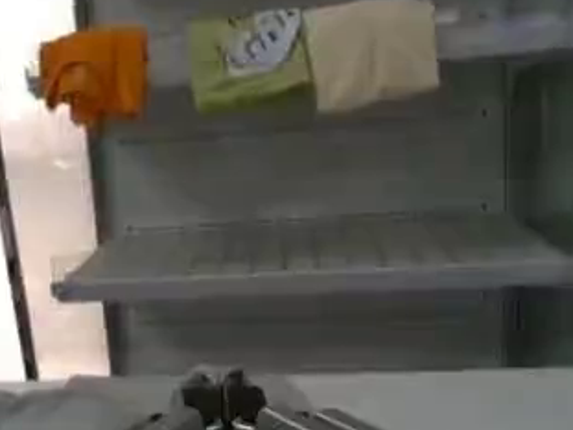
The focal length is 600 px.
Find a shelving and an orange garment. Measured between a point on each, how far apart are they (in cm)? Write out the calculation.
Shelving: at (356, 253), depth ≈ 108.9 cm
Orange garment: at (94, 61), depth ≈ 96.5 cm
Offset across the image ≈ 54.6 cm
Depth offset = 108.9 − 96.5 = 12.4 cm
Distance = √(offset across the image² + depth offset²) = √(54.6² + 12.4²) = 56.0 cm
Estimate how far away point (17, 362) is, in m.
1.876
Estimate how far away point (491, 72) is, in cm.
124.8
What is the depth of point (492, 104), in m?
1.260
